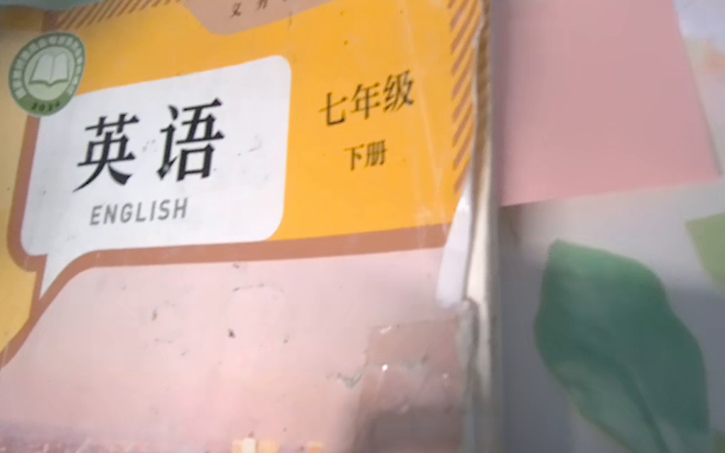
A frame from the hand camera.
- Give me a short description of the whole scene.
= A worn book with an orange and pink cover and Chinese lettering fills the left side of the view. To its right are a flat pink area and a pale surface with a green leaf pattern. The picture is slightly blurry.
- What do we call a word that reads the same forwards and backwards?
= A word that reads the same in both directions is called a palindrome.
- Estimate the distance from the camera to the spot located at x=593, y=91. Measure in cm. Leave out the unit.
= 11
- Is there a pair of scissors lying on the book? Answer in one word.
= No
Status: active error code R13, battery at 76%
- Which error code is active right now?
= Error code R13
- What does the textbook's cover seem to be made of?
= It seems to be made of glossy printed paper or thin card.
